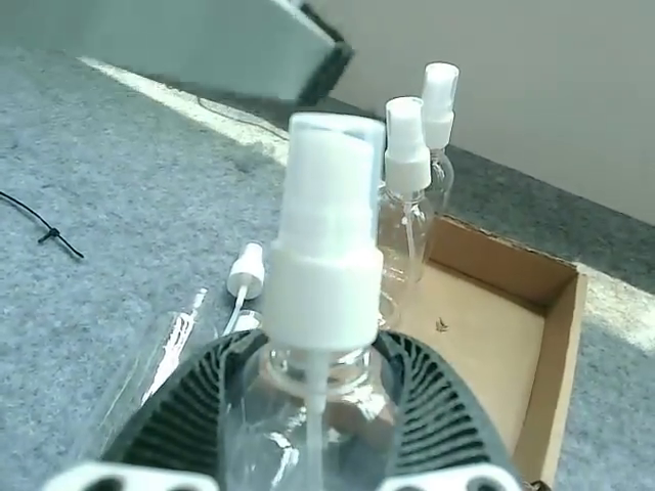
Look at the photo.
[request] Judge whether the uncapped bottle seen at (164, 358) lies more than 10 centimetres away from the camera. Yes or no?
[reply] Yes
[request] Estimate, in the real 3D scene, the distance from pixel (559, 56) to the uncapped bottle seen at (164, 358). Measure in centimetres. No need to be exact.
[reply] About 38 centimetres
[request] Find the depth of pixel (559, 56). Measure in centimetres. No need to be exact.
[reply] About 39 centimetres
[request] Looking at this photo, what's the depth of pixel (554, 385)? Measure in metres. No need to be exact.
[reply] About 0.24 metres
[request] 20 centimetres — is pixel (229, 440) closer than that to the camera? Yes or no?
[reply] Yes
